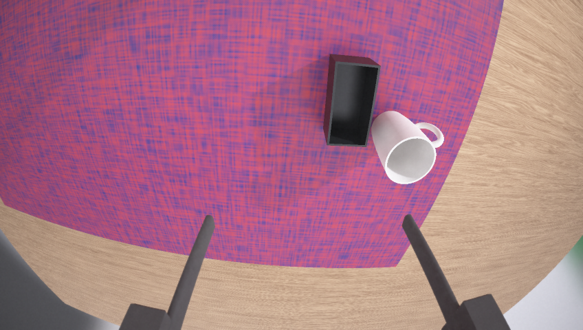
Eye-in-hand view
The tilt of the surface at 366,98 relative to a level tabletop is 90 degrees.
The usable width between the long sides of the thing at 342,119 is 2.1 in.
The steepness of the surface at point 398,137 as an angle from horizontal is 90 degrees.
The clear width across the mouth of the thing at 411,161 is 2.9 in.
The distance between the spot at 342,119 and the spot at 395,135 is 4.0 in.
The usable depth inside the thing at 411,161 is 3.8 in.
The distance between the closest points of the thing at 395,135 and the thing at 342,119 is 0.6 in.
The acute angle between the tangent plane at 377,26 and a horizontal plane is 0 degrees.
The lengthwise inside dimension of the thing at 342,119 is 4.5 in.
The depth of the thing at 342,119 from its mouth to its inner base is 2.1 in.
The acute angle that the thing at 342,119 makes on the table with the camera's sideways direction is 88 degrees.
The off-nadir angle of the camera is 34 degrees.
